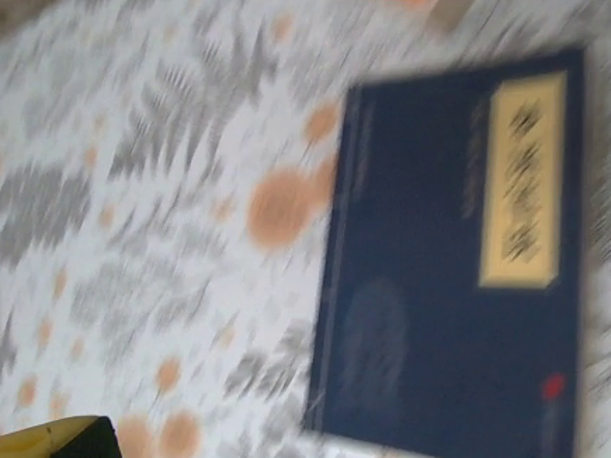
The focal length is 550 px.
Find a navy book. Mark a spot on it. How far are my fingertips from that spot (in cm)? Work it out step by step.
Where the fingertips would meet: pixel (387, 437), depth ≈ 9.3 cm
Navy book: pixel (450, 330), depth ≈ 24.1 cm
Forward = object depth - fingertip depth = 24.1 - 9.3 = 14.8 cm
Right of the fingertips ≈ 2.9 cm
Down from the fingertips ≈ 0.9 cm
Straight-line distance = √(forward² + right² + down²) = √(14.8² + 2.9² + 0.9²) = 15.1 cm
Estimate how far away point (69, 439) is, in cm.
8.1
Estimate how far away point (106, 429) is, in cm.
9.0
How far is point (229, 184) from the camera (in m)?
0.338
